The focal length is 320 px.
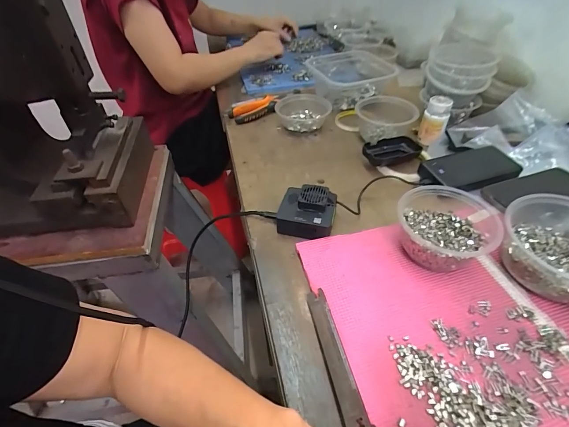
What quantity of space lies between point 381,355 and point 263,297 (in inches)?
5.72

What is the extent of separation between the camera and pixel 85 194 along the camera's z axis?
0.47m

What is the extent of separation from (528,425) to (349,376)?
0.16 meters

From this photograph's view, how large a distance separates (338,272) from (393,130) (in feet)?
1.19

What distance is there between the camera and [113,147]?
54.1 centimetres

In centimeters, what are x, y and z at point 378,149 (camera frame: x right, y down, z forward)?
(16.7, -11.4, 56.2)

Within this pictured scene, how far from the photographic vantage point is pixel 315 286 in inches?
14.95

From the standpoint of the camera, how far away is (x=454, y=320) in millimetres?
347

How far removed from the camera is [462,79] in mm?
585

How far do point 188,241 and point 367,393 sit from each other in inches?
26.92

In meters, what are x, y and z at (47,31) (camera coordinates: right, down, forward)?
(-0.292, -0.223, 0.389)

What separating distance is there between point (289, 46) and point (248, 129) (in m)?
0.43

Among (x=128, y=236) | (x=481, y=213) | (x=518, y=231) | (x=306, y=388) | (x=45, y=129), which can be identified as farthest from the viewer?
(x=45, y=129)

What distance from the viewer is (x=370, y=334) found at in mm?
337

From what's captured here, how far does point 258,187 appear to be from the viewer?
545 mm

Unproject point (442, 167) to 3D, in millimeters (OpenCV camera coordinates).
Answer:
(257, -74, 513)

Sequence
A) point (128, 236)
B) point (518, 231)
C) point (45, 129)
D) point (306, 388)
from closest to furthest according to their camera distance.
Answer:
point (306, 388) → point (518, 231) → point (128, 236) → point (45, 129)

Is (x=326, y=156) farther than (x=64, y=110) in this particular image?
Yes

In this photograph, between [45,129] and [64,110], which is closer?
[64,110]

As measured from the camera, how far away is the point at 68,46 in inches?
17.17

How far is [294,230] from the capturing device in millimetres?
445

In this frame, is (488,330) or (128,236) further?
(128,236)

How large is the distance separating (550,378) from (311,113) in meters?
0.56
